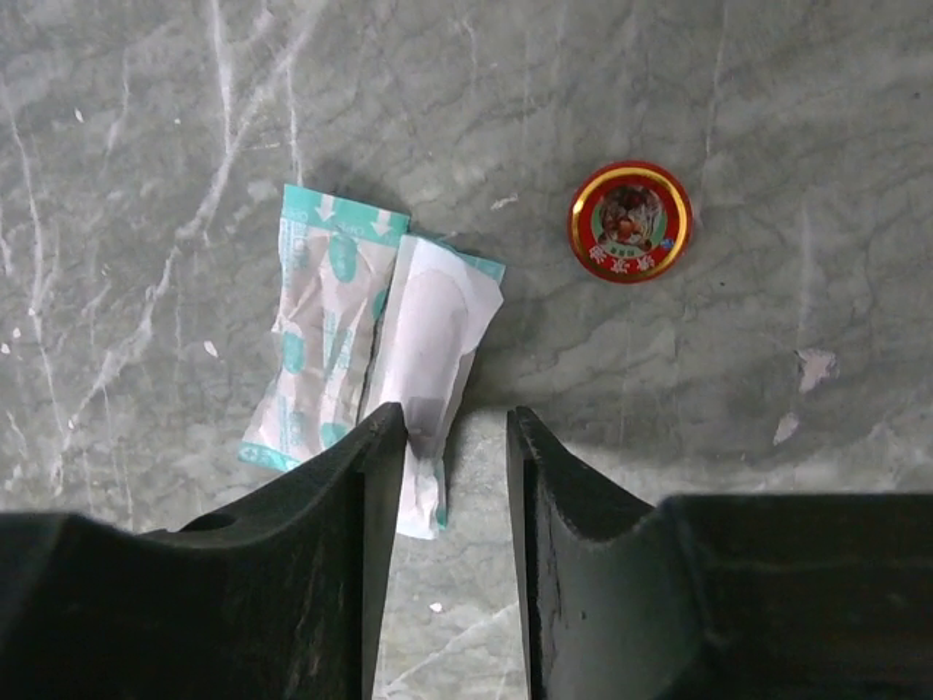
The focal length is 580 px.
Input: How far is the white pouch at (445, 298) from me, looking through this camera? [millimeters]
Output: approx. 141 millimeters
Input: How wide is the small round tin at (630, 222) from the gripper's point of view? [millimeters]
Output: approx. 25 millimeters
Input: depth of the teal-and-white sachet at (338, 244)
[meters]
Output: approx. 0.144 meters
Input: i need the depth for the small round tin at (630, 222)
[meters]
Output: approx. 0.121 meters
